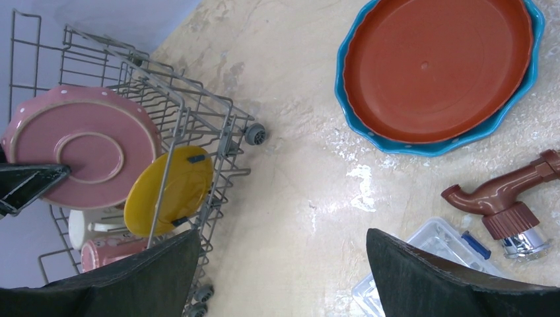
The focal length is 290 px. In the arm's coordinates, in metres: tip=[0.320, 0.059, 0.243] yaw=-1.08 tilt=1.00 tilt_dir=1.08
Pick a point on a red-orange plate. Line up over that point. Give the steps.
Red-orange plate: pixel (436, 66)
Going straight down, the gripper lands at: (413, 199)
Gap right in the image ≈ 0.030 m
Gap up in the image ≈ 0.143 m
Image right, in the arm's axes = (cos(yaw), sin(yaw)) = (cos(-1.08), sin(-1.08)) = (0.471, -0.882)
Image up, in the arm's axes = (-sin(yaw), cos(yaw)) = (0.882, 0.471)
Move = gap right × image right + gap up × image up = 0.030 × (0.471, -0.882) + 0.143 × (0.882, 0.471) = (0.140, 0.041) m
New position = tip + move = (0.320, 0.059) + (0.140, 0.041) = (0.460, 0.100) m
Length of the move = √(0.140² + 0.041²) = 0.146 m
Lined up before the move (within 0.02 m)? 0.146 ≥ 0.02, so no
